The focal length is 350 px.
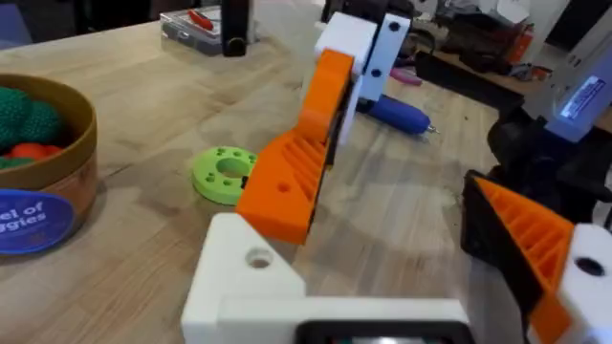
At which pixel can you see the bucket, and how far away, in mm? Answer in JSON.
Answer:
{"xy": [43, 182], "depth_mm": 240}

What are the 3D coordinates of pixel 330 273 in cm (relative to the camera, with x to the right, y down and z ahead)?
(2.7, 9.7, 34.4)

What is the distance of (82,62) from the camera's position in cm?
53.9

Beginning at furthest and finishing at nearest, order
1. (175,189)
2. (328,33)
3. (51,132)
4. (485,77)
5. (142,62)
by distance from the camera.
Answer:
(485,77) > (142,62) > (175,189) > (51,132) > (328,33)

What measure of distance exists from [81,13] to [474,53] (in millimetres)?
2513

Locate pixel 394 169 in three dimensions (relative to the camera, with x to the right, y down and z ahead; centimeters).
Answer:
(13.8, -0.9, 52.8)

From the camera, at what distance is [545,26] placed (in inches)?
69.39

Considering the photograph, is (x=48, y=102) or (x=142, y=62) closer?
(x=48, y=102)

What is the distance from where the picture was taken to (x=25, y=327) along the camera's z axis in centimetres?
24.1

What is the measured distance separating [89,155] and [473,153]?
60.9 centimetres

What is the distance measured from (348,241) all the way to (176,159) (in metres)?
0.225

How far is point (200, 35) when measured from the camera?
66.7 cm

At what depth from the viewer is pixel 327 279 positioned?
338 millimetres

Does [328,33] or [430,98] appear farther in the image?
[430,98]

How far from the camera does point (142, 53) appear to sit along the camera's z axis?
61.4 centimetres

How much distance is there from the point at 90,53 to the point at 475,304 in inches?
25.75

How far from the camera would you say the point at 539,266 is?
0.374 ft

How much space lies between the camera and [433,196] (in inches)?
19.65
